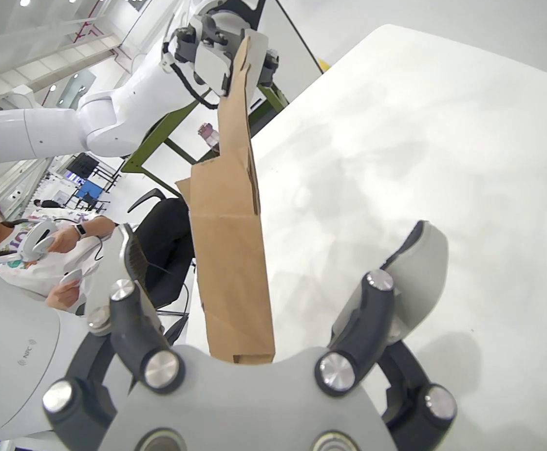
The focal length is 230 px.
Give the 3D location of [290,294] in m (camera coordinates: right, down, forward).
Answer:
(0.022, 0.089, 0.312)

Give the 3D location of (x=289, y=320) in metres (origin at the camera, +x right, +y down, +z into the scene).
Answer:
(0.020, 0.116, 0.293)

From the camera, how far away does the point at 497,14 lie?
2.895 ft

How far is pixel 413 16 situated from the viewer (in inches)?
48.41

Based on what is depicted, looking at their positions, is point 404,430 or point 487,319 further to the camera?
point 487,319

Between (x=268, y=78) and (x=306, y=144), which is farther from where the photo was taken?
(x=306, y=144)

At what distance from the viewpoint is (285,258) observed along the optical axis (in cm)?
34.6

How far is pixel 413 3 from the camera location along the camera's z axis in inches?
51.05

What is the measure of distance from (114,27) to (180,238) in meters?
6.706

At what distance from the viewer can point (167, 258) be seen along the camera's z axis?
0.781 meters

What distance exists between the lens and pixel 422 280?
0.081 meters

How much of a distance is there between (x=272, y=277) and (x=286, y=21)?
1450 mm

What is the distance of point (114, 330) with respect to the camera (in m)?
0.069

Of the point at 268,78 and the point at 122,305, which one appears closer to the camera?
the point at 122,305

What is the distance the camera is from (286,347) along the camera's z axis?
0.918 ft

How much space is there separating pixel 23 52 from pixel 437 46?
6818 mm

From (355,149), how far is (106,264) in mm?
345
